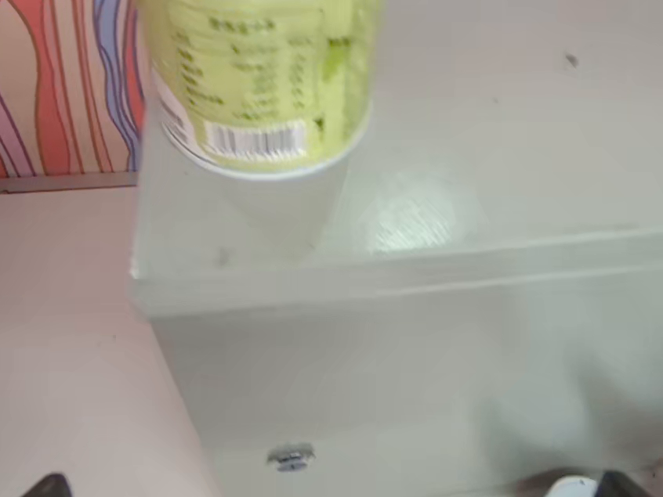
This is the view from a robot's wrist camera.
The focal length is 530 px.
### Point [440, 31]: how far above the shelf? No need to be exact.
Its height is 35 centimetres.

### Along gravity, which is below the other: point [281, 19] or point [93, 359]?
It's point [93, 359].

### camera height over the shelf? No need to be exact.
It's 47 centimetres up.

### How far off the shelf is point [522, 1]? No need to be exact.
Its height is 35 centimetres.

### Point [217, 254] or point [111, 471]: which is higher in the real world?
Point [217, 254] is higher.

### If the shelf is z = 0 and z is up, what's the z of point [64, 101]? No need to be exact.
It's 9 centimetres up.

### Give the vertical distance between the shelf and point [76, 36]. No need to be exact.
Its height is 16 centimetres.

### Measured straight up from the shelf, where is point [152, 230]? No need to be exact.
It's 35 centimetres up.

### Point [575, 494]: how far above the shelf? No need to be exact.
It's 6 centimetres up.

